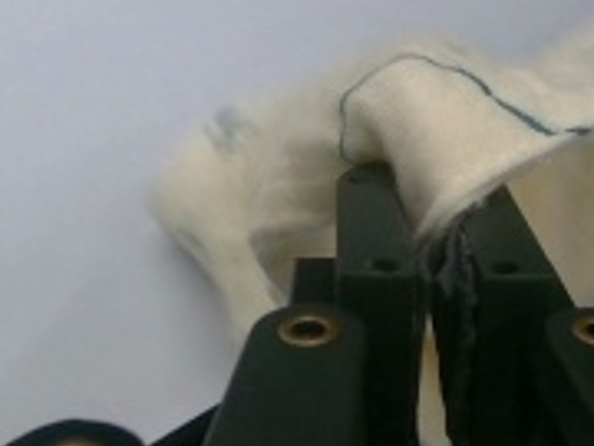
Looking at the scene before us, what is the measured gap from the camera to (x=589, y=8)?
0.339 m

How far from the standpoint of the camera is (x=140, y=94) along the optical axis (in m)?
0.301

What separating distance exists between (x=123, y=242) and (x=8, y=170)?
0.189ft

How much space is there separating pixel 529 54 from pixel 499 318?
0.857ft

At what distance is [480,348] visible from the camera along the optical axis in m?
0.085

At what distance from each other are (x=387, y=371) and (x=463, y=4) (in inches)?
11.38

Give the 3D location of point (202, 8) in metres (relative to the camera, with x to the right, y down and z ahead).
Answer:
(-0.042, -0.099, 0.338)

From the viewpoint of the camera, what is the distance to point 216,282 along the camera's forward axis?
0.236 m

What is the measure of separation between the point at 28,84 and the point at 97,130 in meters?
0.041

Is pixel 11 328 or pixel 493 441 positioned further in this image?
pixel 11 328

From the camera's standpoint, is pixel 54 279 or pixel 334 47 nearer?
pixel 54 279

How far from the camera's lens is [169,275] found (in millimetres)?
246

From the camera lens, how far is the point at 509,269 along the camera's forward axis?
0.285 ft

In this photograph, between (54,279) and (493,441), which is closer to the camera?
(493,441)

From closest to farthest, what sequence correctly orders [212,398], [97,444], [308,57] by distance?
[97,444] → [212,398] → [308,57]

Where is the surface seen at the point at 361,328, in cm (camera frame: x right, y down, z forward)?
(0.7, 1.2, 7.9)

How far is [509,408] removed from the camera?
85 mm

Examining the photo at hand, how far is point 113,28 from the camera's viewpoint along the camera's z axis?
0.329 meters

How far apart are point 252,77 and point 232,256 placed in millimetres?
108

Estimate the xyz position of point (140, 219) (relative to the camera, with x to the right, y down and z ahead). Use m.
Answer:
(-0.055, -0.001, 0.261)

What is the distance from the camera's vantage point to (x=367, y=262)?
0.291 feet

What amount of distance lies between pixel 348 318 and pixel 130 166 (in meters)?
0.209

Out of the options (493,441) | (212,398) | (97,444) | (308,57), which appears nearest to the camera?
(97,444)
